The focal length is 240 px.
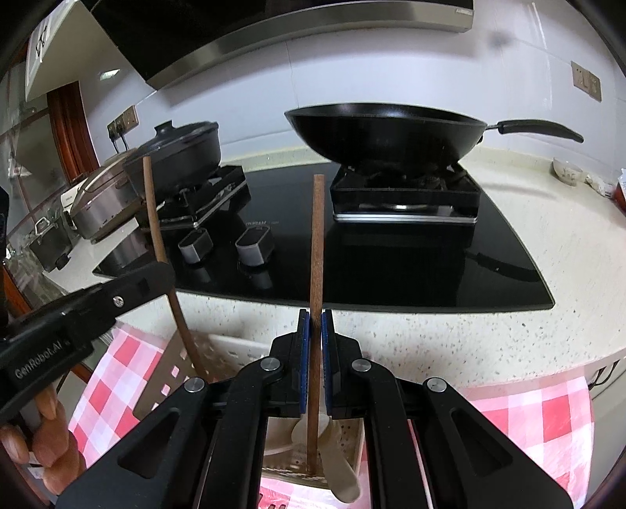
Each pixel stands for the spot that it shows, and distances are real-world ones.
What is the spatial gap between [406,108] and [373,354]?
0.445m

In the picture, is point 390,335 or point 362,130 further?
point 362,130

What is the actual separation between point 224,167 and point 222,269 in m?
0.335

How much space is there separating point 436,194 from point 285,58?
21.85 inches

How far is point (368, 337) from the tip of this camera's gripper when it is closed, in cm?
8.3

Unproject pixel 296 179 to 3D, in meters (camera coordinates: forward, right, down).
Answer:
(0.514, -0.040, -0.176)

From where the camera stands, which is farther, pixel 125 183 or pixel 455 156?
pixel 125 183

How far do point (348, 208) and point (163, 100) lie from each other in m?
0.825

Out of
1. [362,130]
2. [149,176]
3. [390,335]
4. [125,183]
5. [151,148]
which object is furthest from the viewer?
[125,183]

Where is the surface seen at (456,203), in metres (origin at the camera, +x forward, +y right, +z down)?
(0.271, 0.186, -0.073)

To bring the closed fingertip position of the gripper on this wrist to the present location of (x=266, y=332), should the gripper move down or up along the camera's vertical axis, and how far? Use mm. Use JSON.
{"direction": "down", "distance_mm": 31}

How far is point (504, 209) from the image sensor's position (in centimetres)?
31.2

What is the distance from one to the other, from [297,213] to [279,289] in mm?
163

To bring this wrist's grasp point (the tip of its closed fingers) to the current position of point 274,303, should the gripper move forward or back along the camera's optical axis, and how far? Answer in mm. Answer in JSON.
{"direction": "forward", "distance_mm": 110}

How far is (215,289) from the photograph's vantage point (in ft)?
0.878

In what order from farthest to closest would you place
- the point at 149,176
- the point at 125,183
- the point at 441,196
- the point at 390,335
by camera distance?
the point at 125,183 > the point at 441,196 > the point at 390,335 > the point at 149,176

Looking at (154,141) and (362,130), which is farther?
(154,141)

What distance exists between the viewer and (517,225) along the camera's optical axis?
0.897 feet

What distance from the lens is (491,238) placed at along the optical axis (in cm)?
25.1

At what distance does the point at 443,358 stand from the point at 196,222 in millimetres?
436

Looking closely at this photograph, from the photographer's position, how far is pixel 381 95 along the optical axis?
0.502 metres

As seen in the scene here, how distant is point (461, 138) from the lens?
0.211m

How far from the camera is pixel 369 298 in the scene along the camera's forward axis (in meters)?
0.222

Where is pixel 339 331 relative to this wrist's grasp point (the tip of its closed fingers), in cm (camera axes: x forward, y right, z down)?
(7.4, 2.0, 2.6)

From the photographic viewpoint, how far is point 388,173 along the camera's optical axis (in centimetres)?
29.4

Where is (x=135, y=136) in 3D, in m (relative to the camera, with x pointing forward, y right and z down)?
(0.715, -0.757, -0.516)

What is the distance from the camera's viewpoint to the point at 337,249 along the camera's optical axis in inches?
11.39
